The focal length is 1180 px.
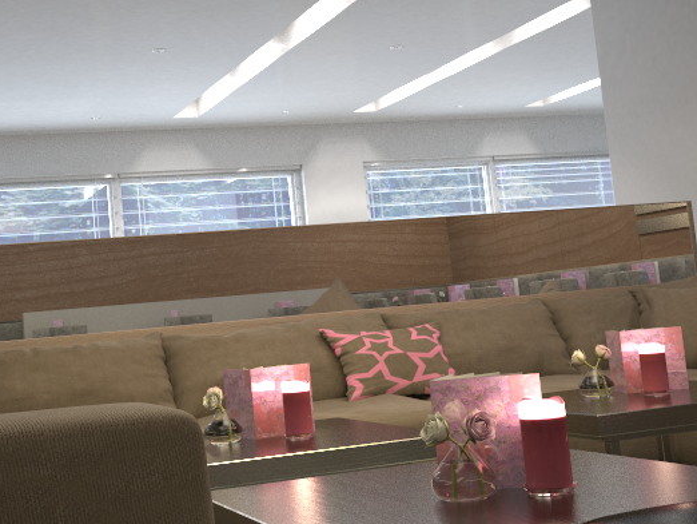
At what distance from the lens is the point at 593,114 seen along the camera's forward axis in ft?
41.0

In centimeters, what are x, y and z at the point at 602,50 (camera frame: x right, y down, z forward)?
(133, -112, 628)

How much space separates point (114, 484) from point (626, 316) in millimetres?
3780

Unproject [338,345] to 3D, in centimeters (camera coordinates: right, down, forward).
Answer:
(-4, 27, 390)

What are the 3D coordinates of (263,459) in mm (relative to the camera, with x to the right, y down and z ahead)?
(-169, 387, 2353)

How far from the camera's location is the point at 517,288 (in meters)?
4.60

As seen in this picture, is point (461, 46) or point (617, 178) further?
point (461, 46)

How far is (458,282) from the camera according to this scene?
14.8ft

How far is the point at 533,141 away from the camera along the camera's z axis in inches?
481

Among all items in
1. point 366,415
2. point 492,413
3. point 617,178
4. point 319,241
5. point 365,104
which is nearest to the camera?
point 492,413

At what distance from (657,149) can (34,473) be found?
18.0ft

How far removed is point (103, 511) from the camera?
0.81 meters

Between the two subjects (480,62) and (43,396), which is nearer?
(43,396)

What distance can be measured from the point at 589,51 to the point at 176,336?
6.11 m

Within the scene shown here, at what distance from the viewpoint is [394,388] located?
387cm

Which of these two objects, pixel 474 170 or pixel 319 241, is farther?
pixel 474 170

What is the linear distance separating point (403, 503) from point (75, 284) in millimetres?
2514

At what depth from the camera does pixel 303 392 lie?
267cm

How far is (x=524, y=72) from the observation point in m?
9.77

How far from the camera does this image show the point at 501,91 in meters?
10.5

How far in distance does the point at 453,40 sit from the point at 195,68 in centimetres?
183

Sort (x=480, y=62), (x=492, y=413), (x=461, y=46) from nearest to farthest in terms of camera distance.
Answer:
(x=492, y=413)
(x=461, y=46)
(x=480, y=62)

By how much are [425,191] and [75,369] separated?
27.9ft
